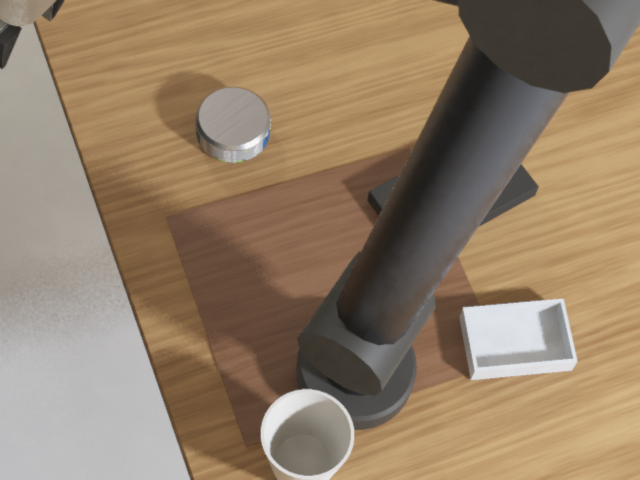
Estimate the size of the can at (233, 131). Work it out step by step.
Physical size ≈ 8.8 cm
Opposite edges: (233, 87), (233, 162)
Apparent size = 162 − 87 = 75 px
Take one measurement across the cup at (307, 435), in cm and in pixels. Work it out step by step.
Physical size ≈ 8.9 cm
Opposite edges: (261, 435), (353, 435)
Apparent size = 353 − 261 = 92 px
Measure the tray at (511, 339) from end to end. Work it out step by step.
Physical size ≈ 11.6 cm
Opposite edges: (464, 344), (570, 334)
Apparent size = √((570 − 464)² + (344 − 334)²) = 106 px
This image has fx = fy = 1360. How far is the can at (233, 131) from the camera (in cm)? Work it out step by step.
Distance = focal length × physical size / apparent size = 1360 × 8.8 / 75 = 159.6 cm
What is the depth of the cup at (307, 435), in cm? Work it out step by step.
Distance = focal length × physical size / apparent size = 1360 × 8.9 / 92 = 131.6 cm
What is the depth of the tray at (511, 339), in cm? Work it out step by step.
Distance = focal length × physical size / apparent size = 1360 × 11.6 / 106 = 148.8 cm
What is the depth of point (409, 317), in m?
1.202
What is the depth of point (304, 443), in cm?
139.6
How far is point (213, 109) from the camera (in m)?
1.533
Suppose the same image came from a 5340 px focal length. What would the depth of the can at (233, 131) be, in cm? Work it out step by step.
Distance = focal length × physical size / apparent size = 5340 × 8.8 / 75 = 626.6 cm
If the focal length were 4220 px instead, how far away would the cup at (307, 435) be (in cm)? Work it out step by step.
Distance = focal length × physical size / apparent size = 4220 × 8.9 / 92 = 408.2 cm
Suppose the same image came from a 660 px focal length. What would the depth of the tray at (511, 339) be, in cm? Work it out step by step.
Distance = focal length × physical size / apparent size = 660 × 11.6 / 106 = 72.2 cm
